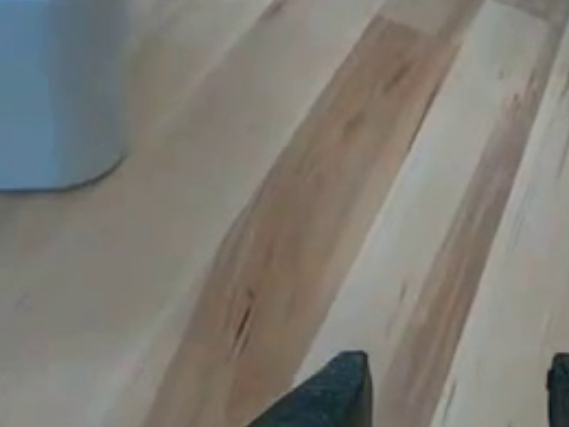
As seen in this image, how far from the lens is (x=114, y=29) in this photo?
0.224 metres

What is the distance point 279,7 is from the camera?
338mm

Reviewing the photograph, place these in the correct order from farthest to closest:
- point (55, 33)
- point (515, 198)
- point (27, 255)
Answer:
1. point (515, 198)
2. point (27, 255)
3. point (55, 33)

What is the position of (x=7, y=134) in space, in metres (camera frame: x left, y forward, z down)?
(0.083, 0.235, -0.023)

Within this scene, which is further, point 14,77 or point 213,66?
point 213,66

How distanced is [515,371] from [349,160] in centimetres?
10.4

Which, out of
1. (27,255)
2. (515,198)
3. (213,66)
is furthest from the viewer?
(213,66)

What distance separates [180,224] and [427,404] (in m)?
0.104

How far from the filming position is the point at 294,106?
29.7 cm

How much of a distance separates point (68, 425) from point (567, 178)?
20.9cm

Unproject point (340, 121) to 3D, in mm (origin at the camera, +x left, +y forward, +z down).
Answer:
(-24, 294, -37)

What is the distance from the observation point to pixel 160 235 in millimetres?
250

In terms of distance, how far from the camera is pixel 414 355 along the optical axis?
22.7 centimetres

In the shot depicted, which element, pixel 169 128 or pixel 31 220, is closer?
pixel 31 220

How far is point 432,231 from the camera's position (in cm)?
26.1

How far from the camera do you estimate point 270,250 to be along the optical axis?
0.820 ft

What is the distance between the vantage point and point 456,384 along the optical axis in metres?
0.221

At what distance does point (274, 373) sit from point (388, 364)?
0.036 meters

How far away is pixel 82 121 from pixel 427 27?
0.587ft

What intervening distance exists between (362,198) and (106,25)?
0.106 m

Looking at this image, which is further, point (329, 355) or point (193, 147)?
point (193, 147)

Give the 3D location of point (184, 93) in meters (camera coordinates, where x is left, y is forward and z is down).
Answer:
(0.038, 0.296, -0.047)

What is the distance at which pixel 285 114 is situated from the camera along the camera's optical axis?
0.963ft
